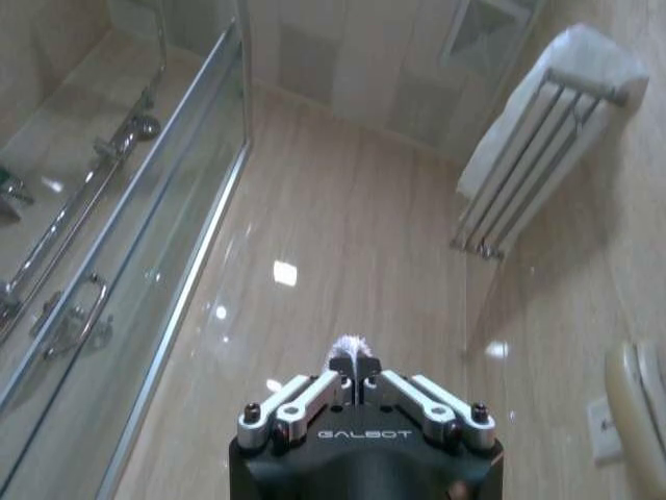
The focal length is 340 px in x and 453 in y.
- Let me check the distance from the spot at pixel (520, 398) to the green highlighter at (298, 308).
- Green highlighter not visible.
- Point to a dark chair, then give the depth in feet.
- Not in this picture.
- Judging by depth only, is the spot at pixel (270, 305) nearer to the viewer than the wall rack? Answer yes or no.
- No.
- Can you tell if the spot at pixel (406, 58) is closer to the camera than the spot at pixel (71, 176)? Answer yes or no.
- No.
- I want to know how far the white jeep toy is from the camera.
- Can't see any white jeep toy.
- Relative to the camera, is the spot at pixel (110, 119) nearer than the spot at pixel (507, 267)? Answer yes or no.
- No.
